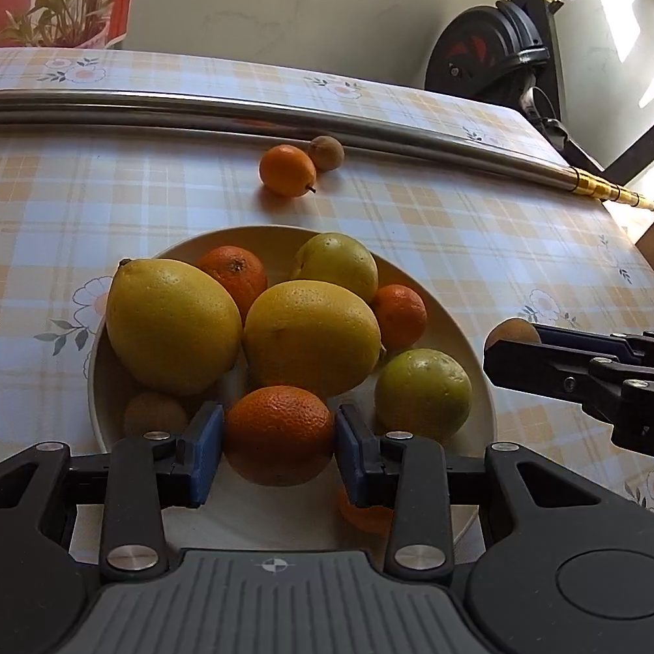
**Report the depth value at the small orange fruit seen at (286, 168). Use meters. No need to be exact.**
Relative to the camera, the small orange fruit seen at (286, 168) sits at a depth of 0.32 meters.

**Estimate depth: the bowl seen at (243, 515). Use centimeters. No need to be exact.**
In this image, the depth of the bowl seen at (243, 515) is roughly 19 centimeters.

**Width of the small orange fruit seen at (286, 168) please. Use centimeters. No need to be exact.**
Measured across, the small orange fruit seen at (286, 168) comes to 4 centimeters.

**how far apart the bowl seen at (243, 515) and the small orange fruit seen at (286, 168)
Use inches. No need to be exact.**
A string stretched from the bowl seen at (243, 515) to the small orange fruit seen at (286, 168) would measure 9 inches.

